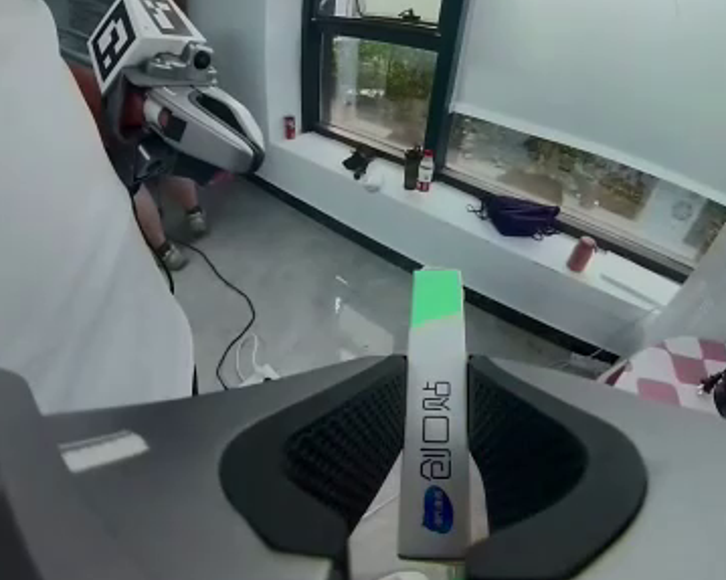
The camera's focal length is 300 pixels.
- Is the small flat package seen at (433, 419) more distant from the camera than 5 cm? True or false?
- True.
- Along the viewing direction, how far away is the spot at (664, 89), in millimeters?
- 585 mm.
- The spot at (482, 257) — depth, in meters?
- 1.211 m.
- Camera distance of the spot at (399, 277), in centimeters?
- 154.5 cm.
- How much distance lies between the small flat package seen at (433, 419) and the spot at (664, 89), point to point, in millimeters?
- 1353 mm.
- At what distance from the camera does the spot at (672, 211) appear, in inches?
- 33.7 in.
